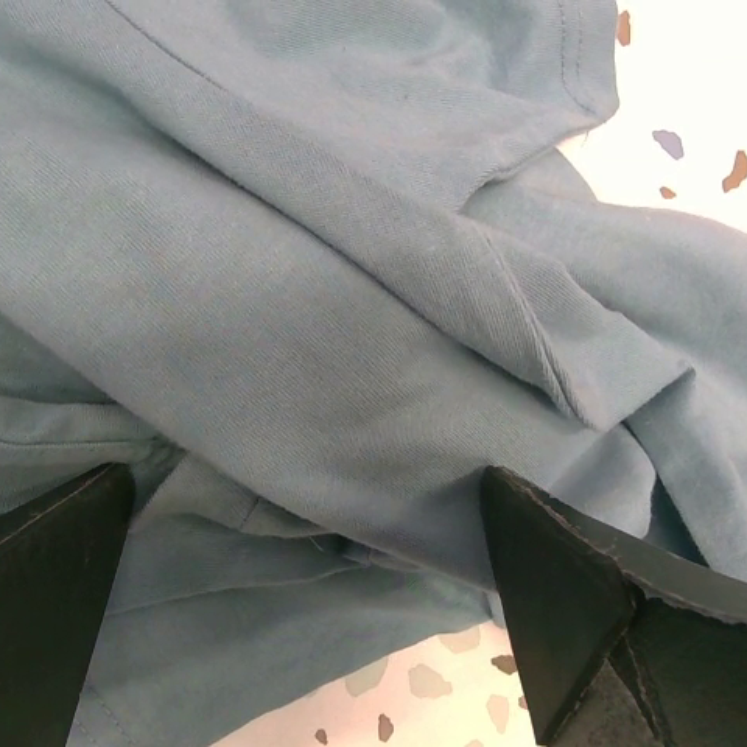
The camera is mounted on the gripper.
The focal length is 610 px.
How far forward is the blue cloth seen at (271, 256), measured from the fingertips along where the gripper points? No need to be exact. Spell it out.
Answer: One inch.
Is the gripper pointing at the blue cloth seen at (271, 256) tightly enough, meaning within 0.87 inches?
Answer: Nope.
